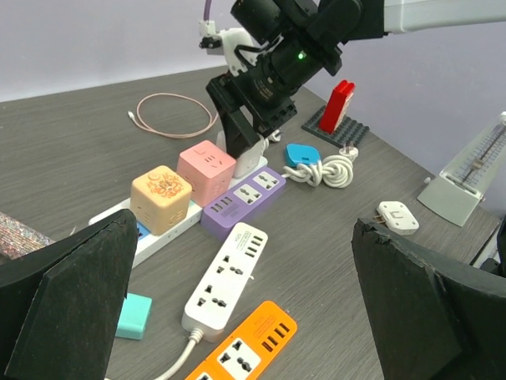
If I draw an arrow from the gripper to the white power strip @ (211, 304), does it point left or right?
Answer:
left
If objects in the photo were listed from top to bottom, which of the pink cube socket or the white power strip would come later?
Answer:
the white power strip
